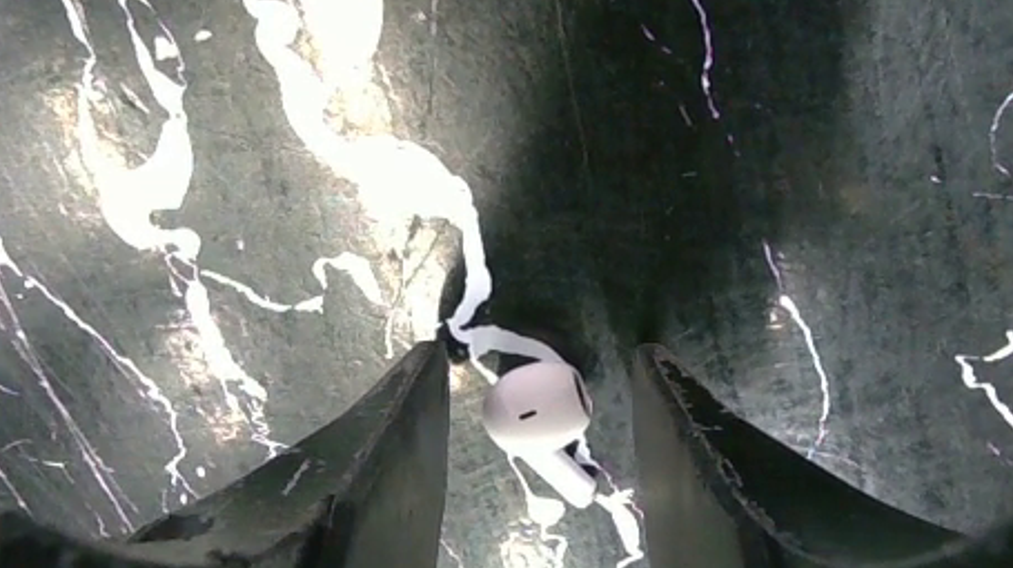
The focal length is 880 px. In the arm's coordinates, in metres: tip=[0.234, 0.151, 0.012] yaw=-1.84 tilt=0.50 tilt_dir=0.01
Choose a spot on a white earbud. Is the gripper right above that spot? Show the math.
White earbud: at (539, 404)
Spot straight below the gripper: (534, 365)
Error right in the picture ≈ 0.001 m
Error up in the picture ≈ -0.005 m
Picture right, in the arm's axes = (cos(yaw), sin(yaw)) = (cos(-1.84), sin(-1.84)) = (-0.266, -0.964)
Picture up, in the arm's axes = (-sin(yaw), cos(yaw)) = (0.964, -0.266)
Move = error right × picture right + error up × picture up = 0.001 × (-0.266, -0.964) + (-0.005) × (0.964, -0.266) = (-0.005, 0.000) m
Target = tip + move = (0.234, 0.151) + (-0.005, 0.000) = (0.229, 0.151) m
Distance to move = √((-0.005)² + 0.000²) = 0.005 m
Lined up (within 0.02 m)? 0.005 < 0.02, so yes
